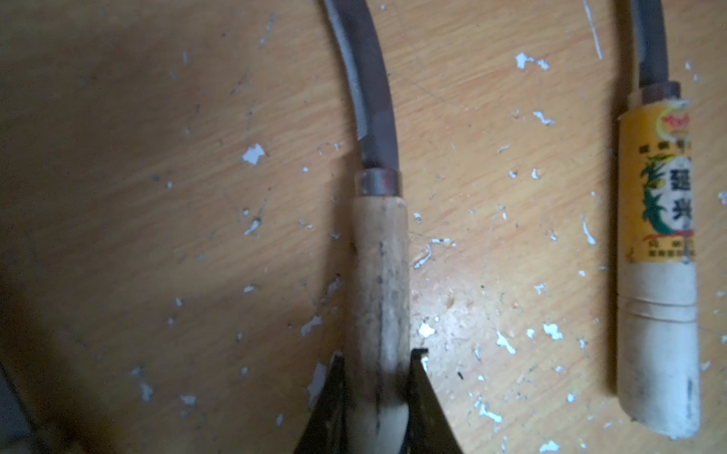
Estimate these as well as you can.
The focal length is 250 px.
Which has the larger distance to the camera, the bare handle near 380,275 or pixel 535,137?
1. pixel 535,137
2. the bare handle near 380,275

1.

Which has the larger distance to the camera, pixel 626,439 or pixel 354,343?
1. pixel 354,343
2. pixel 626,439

2.

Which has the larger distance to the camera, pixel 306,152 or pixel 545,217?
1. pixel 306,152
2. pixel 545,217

2.

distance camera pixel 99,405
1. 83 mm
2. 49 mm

1.

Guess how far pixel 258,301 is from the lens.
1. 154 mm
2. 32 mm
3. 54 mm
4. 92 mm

4.

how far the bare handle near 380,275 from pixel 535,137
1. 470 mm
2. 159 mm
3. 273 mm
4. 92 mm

4.

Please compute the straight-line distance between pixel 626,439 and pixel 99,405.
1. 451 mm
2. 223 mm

2.

